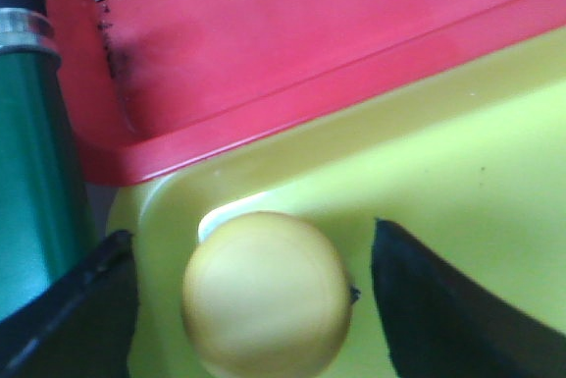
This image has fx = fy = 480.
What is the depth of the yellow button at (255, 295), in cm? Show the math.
Actual size ≈ 3.9 cm
Endpoints: (182, 295), (355, 295)
Size in pixels = 355 − 182 = 173 px
Distance from the camera = focal length × actual size ÷ size in pixels = 480 × 3.9 ÷ 173 = 10.8 cm
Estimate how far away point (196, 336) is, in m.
0.107
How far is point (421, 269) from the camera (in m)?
0.089
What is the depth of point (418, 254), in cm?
9.4
